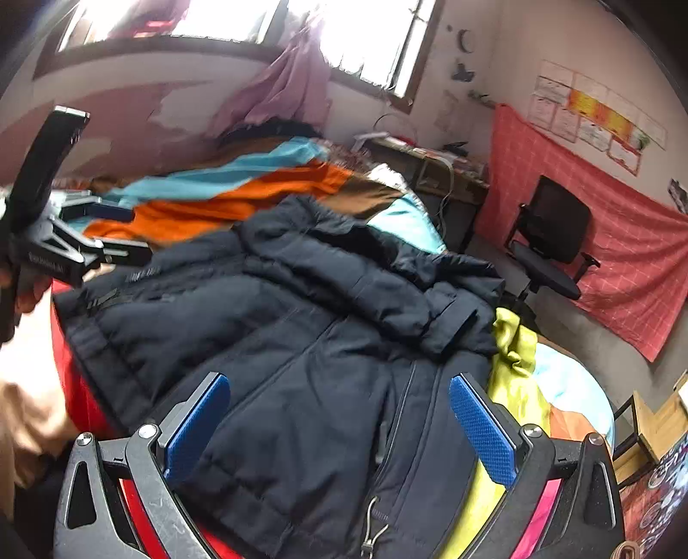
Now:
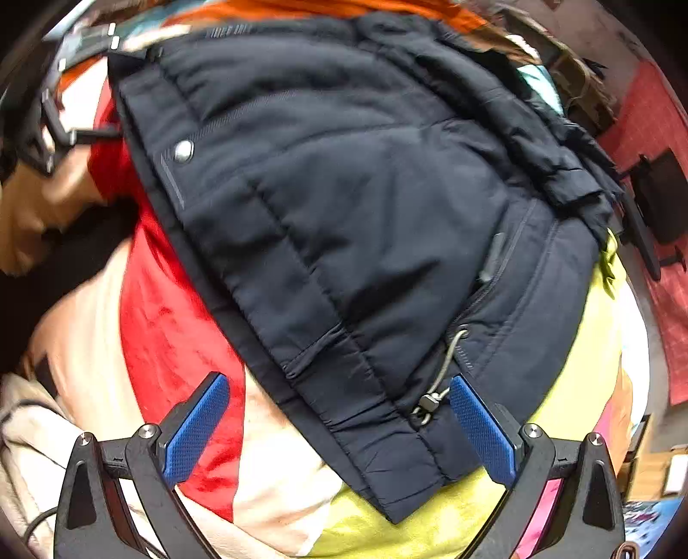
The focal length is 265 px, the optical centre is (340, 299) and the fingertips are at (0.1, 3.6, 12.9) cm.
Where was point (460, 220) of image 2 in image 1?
[345, 437]
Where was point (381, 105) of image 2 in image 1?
[274, 341]
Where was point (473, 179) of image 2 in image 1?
[353, 389]
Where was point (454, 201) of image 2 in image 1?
[339, 424]
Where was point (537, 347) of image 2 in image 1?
[437, 484]
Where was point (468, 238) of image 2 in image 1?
[354, 447]
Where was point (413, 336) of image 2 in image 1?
[338, 517]
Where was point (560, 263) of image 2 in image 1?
[446, 407]
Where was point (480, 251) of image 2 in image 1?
[367, 450]
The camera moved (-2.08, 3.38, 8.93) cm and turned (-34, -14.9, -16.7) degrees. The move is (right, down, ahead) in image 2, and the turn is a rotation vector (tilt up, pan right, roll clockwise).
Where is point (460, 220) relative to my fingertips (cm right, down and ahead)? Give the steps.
Match in image 1: (345, 437)
Lens distortion: too large to triangulate
Estimated depth ≈ 13.5 cm
Right of the camera ≈ 6.8 cm
Down from the camera ≈ -4.5 cm
From the fingertips = (right, down, depth) − fingertips = (6.8, -4.5, 13.5) − (0.1, 3.6, 12.9) = (6.7, -8.1, 0.6) cm
Between the fingers? no
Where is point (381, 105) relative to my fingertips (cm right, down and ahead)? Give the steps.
Match in image 1: (274, 341)
Lens distortion: too large to triangulate
Estimated depth ≈ 17.6 cm
Right of the camera ≈ 3.5 cm
Down from the camera ≈ -16.3 cm
From the fingertips = (right, down, depth) − fingertips = (3.5, -16.3, 17.6) − (0.1, 3.6, 12.9) = (3.4, -19.9, 4.7) cm
Between the fingers? no
